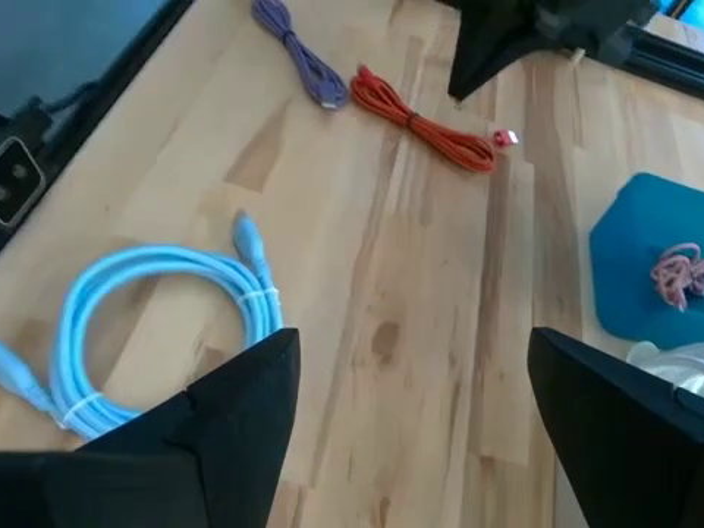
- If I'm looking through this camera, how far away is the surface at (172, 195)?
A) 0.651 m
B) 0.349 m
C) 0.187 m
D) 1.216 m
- B) 0.349 m
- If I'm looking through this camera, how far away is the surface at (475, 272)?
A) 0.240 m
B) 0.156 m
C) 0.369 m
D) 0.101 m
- C) 0.369 m
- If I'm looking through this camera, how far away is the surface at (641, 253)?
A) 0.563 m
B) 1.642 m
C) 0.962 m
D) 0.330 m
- D) 0.330 m
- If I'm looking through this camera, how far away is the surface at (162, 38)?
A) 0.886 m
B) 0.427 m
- B) 0.427 m
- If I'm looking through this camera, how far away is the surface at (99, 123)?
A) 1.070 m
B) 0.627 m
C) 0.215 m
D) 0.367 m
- D) 0.367 m
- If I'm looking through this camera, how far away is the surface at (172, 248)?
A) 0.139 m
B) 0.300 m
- B) 0.300 m
